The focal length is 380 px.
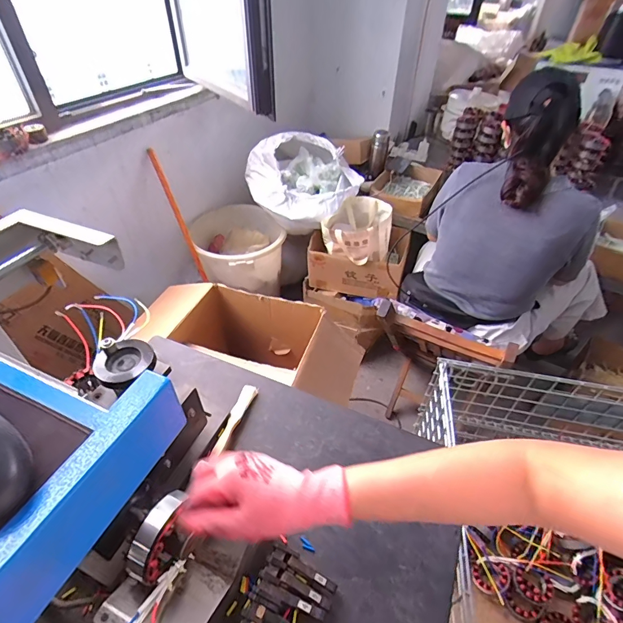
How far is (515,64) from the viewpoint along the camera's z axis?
7.175 feet

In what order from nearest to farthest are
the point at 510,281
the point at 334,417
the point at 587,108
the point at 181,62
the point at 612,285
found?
the point at 334,417
the point at 510,281
the point at 612,285
the point at 181,62
the point at 587,108

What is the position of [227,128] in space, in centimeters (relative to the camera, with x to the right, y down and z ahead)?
(-35.0, -75.9, 159.3)

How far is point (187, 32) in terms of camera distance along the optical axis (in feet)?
4.237

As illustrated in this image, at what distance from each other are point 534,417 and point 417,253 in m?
0.715

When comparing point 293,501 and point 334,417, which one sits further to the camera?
point 334,417

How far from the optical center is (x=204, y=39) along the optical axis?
1232 millimetres

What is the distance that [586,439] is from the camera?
39.58 inches

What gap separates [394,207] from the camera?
1.441 meters

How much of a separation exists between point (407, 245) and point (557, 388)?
2.392ft

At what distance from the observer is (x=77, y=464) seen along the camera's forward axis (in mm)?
184

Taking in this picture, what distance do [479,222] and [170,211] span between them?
1.060 metres

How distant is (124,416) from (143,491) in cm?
30.5

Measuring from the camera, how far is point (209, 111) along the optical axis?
1.488m

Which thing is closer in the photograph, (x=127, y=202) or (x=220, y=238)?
(x=127, y=202)

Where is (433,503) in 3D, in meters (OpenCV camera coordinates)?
(0.111, 0.175, 0.350)

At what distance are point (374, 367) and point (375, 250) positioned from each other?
20.39 inches

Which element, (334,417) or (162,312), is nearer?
(334,417)

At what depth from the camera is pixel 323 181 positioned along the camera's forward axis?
57.82 inches

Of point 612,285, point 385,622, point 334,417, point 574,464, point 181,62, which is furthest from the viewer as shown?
point 181,62

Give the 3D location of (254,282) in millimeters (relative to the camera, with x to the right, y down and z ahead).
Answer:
(-232, -119, 1573)

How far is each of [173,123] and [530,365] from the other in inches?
63.32

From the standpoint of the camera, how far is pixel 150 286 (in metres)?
1.404
